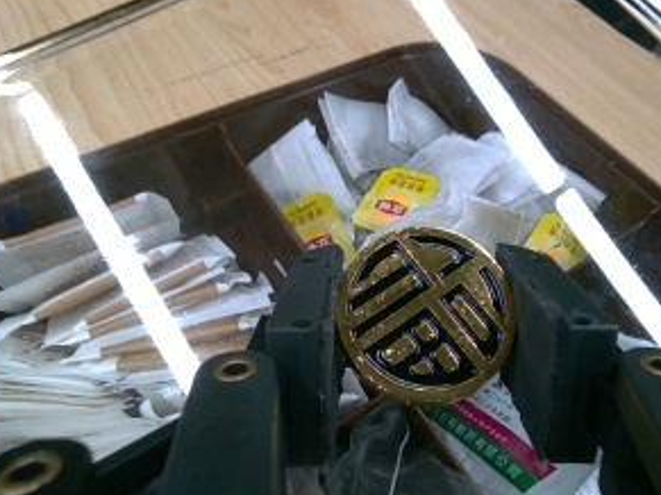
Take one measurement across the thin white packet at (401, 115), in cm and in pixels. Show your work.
True size ≈ 2.7 cm
Edges: (387, 101), (427, 141)
Apparent size = √((427 - 387)² + (141 - 101)²) = 57 px
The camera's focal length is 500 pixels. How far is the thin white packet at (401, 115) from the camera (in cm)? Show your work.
Distance from the camera = focal length × true size / apparent size = 500 × 2.7 / 57 = 23.7 cm
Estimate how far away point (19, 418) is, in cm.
13.4
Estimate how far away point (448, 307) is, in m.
0.091
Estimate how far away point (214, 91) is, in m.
0.294
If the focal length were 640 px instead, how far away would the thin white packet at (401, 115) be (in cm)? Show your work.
Distance from the camera = focal length × true size / apparent size = 640 × 2.7 / 57 = 30.3 cm
